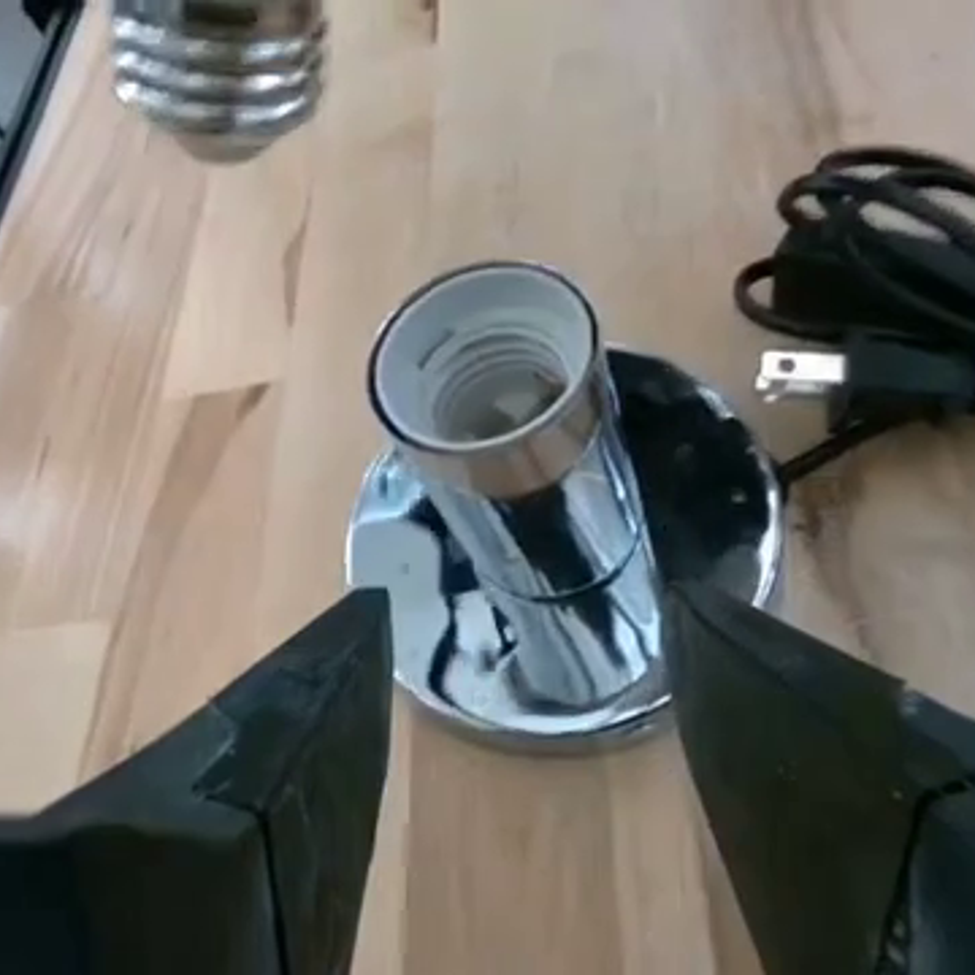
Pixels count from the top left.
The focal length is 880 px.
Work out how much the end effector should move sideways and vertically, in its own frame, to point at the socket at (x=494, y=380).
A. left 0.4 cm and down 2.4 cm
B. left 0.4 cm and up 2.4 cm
B. left 0.4 cm and up 2.4 cm

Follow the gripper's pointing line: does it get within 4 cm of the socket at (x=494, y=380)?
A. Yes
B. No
A. Yes

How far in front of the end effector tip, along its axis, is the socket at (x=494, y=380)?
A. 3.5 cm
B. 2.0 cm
A. 3.5 cm

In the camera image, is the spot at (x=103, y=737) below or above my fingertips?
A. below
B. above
A. below

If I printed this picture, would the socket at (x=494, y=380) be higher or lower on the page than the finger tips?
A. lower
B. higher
B. higher

